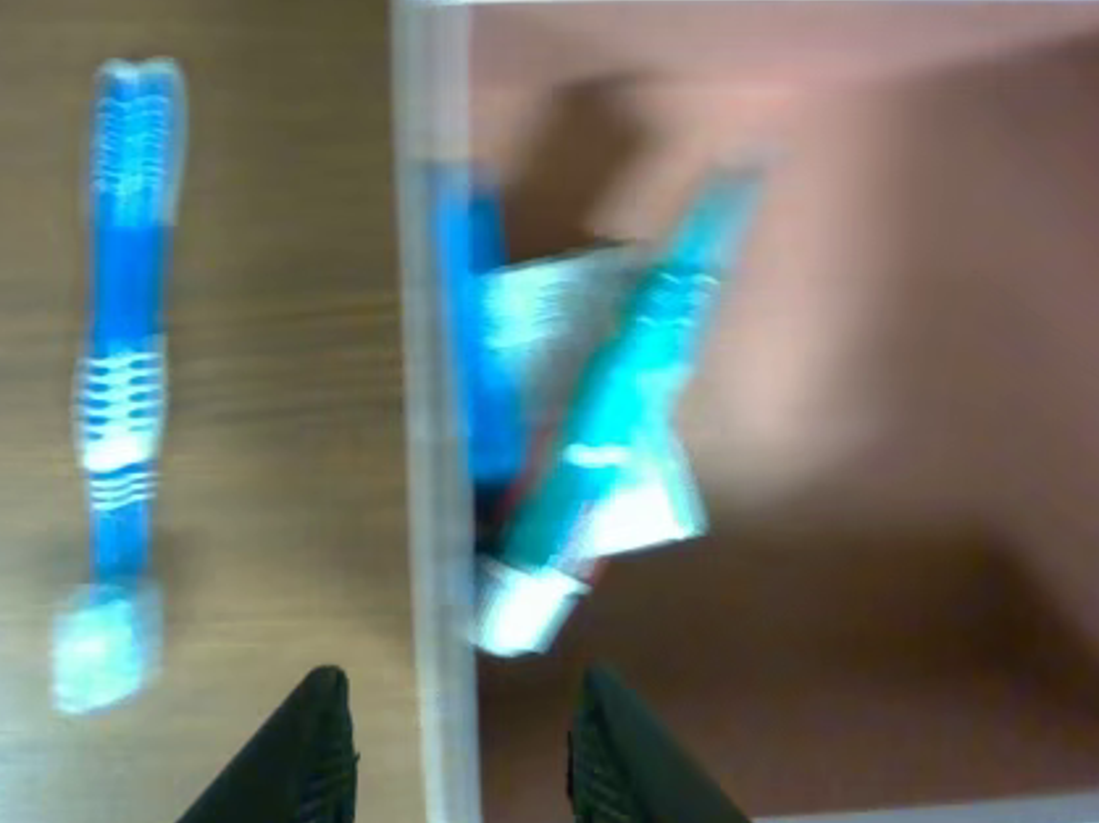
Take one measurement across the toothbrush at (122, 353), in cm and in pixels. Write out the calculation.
Actual size ~ 19.9 cm
Endpoints: (105, 705), (136, 64)
Apparent size = sqrt((136 - 105)**2 + (705 - 64)**2) = 642 px
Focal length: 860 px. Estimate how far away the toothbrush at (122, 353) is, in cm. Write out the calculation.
Distance from the camera = focal length * actual size / apparent size = 860 * 19.9 / 642 = 26.7 cm
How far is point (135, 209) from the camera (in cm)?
25.3
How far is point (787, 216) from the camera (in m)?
0.265
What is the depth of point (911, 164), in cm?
26.5
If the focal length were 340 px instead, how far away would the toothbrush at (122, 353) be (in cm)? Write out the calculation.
Distance from the camera = focal length * actual size / apparent size = 340 * 19.9 / 642 = 10.5 cm
